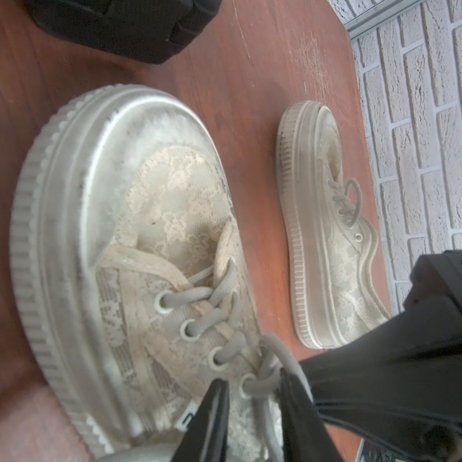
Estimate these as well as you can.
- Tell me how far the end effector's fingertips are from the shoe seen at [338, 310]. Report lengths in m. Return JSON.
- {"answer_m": 0.174}
